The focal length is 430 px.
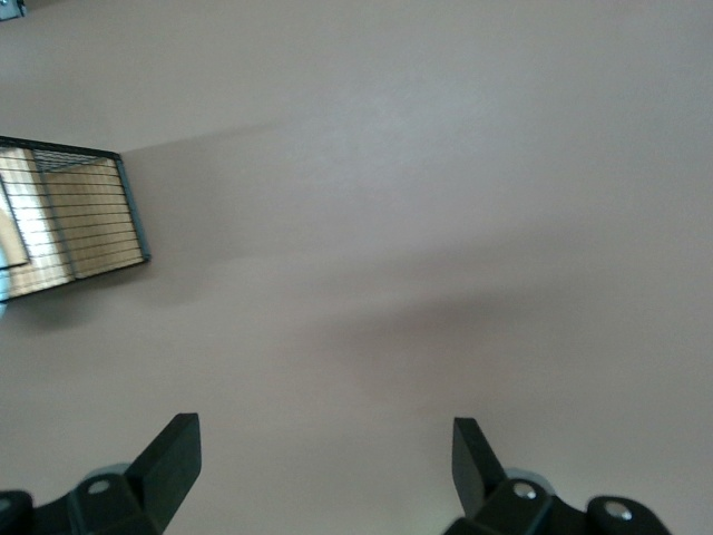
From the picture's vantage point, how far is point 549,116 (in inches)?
21.11

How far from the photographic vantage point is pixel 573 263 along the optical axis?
0.566 m

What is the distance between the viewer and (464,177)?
22.09 inches

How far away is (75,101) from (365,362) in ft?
1.803

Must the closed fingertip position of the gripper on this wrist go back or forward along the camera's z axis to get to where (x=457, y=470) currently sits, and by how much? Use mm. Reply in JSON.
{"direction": "back", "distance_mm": 23}

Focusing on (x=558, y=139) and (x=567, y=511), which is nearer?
(x=567, y=511)

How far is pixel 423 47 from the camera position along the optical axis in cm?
53.7

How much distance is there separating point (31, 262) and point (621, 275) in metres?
0.712

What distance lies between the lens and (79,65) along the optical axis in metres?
0.586

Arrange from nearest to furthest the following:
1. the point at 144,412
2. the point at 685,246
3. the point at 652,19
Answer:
1. the point at 652,19
2. the point at 685,246
3. the point at 144,412

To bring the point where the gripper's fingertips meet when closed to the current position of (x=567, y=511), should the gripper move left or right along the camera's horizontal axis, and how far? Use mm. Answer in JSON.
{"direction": "right", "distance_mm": 62}

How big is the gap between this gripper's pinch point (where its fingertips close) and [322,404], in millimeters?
502

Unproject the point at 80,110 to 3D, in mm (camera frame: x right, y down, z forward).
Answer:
(-390, -222, 598)

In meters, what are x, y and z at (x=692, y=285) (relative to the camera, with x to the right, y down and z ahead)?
(0.434, 0.022, 0.556)

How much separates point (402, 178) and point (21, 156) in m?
0.433

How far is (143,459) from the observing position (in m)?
0.118

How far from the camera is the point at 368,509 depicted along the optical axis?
26.35 inches

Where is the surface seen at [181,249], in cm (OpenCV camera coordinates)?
(-25.8, -2.9, 62.1)

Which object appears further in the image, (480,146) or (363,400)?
(363,400)

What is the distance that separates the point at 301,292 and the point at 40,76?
47.1 cm

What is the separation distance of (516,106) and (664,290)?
12.18 inches

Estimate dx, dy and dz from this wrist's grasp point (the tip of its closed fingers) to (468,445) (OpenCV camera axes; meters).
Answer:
(0.043, -0.007, -0.036)

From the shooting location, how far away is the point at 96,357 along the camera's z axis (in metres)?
0.670

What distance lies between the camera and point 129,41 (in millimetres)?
574

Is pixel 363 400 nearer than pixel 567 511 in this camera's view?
No

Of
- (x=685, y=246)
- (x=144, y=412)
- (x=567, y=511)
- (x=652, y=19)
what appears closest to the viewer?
(x=567, y=511)

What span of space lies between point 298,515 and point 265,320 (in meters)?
0.326
